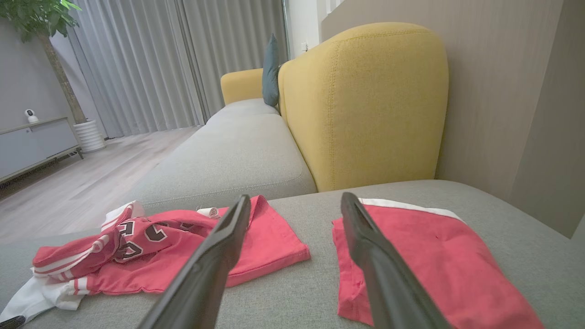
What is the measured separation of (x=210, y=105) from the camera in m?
3.455

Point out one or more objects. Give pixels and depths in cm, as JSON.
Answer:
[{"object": "yellow backrest", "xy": [365, 104], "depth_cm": 48.5}]

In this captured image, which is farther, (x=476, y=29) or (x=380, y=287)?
(x=476, y=29)

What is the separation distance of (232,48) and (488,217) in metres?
3.660

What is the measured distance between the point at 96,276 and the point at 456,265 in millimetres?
415

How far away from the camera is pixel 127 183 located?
5.422ft

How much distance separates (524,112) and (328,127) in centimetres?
35.4

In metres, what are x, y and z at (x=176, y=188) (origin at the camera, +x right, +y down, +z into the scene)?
(-0.317, 0.017, 0.613)

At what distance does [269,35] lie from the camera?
10.314 feet

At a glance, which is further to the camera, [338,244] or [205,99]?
[205,99]

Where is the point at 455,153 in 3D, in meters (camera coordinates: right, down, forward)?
(0.395, -0.072, 0.539)

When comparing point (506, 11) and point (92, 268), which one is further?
point (506, 11)

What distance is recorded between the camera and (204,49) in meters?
3.151

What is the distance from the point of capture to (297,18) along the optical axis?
221.2 cm

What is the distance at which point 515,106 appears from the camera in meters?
0.389

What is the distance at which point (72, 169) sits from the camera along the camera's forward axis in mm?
2183

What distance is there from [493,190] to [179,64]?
12.470 feet

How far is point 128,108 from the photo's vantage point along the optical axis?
333.0cm
